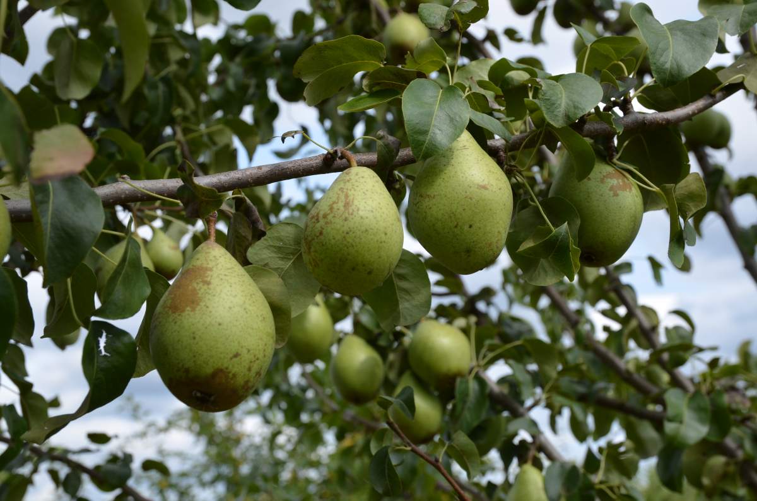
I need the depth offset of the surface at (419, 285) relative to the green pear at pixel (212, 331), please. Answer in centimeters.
11.9
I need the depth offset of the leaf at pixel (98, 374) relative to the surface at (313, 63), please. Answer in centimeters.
-8.9
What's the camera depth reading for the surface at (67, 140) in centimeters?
46.2
